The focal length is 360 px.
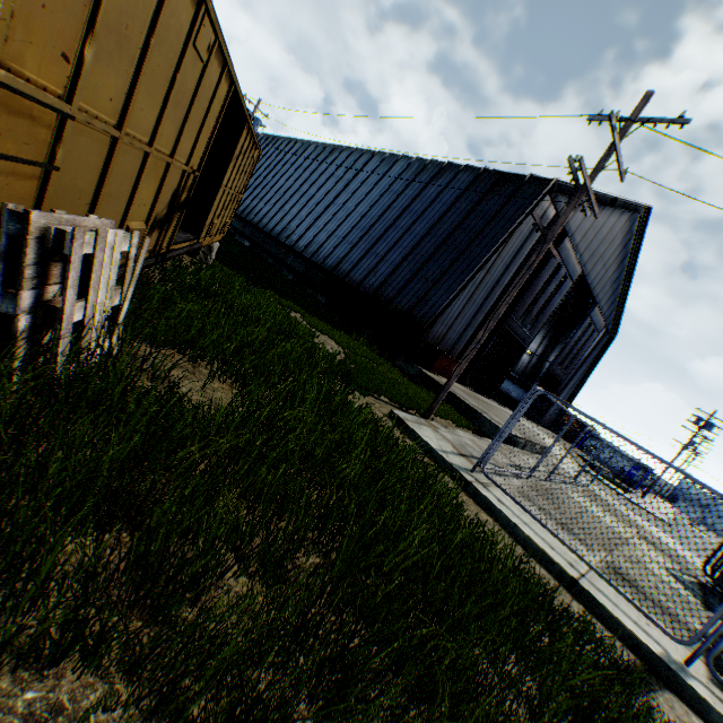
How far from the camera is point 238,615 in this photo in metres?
2.06

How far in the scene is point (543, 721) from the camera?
2613 mm

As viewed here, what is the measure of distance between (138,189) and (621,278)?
34371mm

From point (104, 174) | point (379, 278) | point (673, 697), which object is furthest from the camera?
point (379, 278)

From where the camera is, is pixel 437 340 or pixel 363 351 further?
pixel 437 340

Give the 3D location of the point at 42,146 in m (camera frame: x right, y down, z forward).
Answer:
(-2.23, -1.51, 2.53)

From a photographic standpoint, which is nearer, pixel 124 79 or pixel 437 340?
pixel 124 79

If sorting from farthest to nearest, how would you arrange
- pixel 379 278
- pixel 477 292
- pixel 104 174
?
pixel 379 278 → pixel 477 292 → pixel 104 174

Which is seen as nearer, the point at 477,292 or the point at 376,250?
the point at 477,292

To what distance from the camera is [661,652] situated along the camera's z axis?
4.76 meters

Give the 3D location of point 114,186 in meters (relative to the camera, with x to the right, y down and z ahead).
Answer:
(-2.59, -1.83, 3.79)

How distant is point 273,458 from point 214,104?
5528mm

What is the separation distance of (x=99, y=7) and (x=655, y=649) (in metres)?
8.64

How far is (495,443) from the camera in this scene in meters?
7.31

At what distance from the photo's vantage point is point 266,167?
36.6 metres

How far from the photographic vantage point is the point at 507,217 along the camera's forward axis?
17750 mm

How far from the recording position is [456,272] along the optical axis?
17.8 m

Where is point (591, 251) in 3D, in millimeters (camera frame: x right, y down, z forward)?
(15094, -7232, 23734)

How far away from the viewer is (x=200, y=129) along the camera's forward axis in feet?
18.2

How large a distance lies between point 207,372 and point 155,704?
385cm

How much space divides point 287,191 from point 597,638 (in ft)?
113

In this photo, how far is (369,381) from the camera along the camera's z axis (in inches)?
400

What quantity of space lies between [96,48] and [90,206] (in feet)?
4.65
